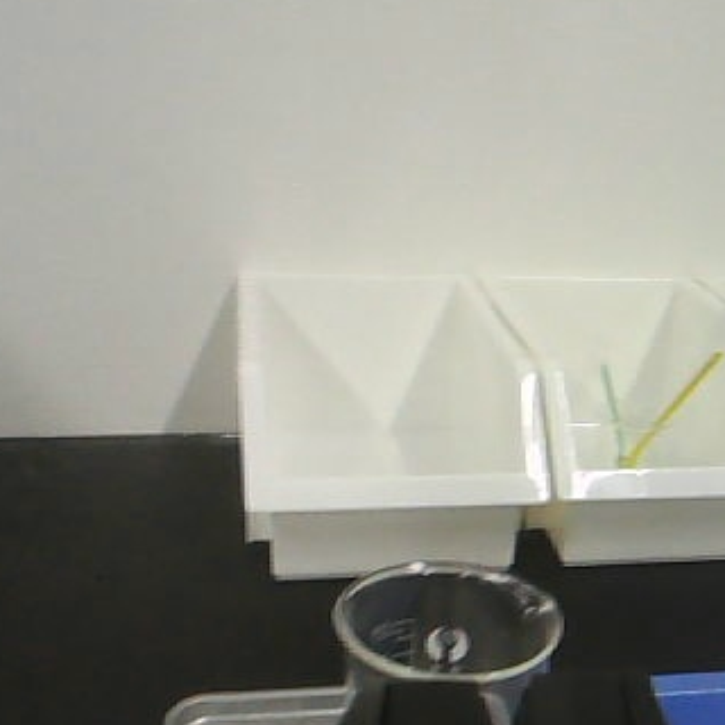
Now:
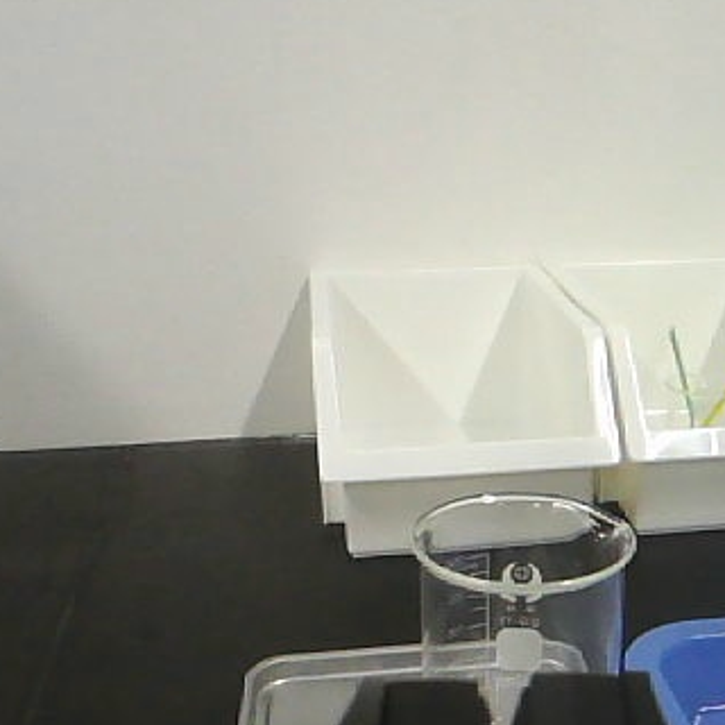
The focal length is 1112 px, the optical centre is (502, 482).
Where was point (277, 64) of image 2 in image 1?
[215, 57]
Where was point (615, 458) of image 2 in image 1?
[543, 497]
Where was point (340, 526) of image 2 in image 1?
[265, 545]
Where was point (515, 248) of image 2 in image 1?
[453, 257]
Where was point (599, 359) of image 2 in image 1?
[530, 397]
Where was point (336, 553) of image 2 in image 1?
[260, 576]
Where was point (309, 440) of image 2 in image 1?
[234, 443]
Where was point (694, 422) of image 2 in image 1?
[622, 452]
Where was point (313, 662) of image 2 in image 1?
[235, 703]
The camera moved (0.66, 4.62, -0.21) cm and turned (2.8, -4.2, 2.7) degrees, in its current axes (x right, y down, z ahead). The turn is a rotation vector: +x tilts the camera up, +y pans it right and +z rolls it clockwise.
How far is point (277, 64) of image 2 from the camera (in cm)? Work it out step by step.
In image 1: (215, 57)
Lens distortion: small
Corrected for the turn = (215, 57) rotated by (-2.8, 4.2, -2.7) degrees = (287, 136)
Parallax in y = 136 - 64 = 72 px
Pixels from centre = 136 - 482 = -346 px
Depth = (focal length * move down - pixels from centre * move ahead) / parallax = (1112 * 4.62 - (-346) * (-0.21)) / 72 = (5137.44 - 72.66) / 72 = 5064.78 / 72 = 70.3 cm
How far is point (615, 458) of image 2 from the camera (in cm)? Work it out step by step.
In image 1: (543, 497)
Lens distortion: small
Corrected for the turn = (543, 497) rotated by (-2.8, 4.2, -2.7) degrees = (627, 548)
Parallax in y = 548 - 458 = 90 px
Pixels from centre = 548 - 482 = 66 px
Depth = (focal length * move down - pixels from centre * move ahead) / parallax = (1112 * 4.62 - 66 * (-0.21)) / 90 = (5137.44 - (-13.86)) / 90 = 5151.3 / 90 = 57.2 cm
